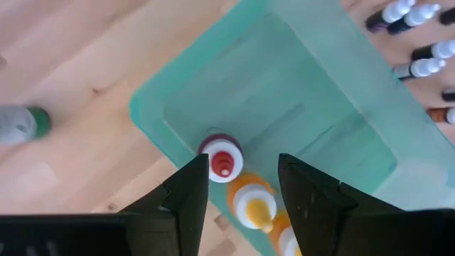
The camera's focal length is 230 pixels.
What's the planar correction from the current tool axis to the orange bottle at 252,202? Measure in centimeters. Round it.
right 1 centimeter, down 4 centimeters

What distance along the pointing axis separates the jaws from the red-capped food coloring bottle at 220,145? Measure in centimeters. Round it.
4 centimeters

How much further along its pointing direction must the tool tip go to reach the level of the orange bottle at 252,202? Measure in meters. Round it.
0.03 meters

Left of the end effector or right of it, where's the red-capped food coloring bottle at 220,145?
left

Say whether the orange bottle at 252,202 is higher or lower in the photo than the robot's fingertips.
lower

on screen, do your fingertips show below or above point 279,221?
above

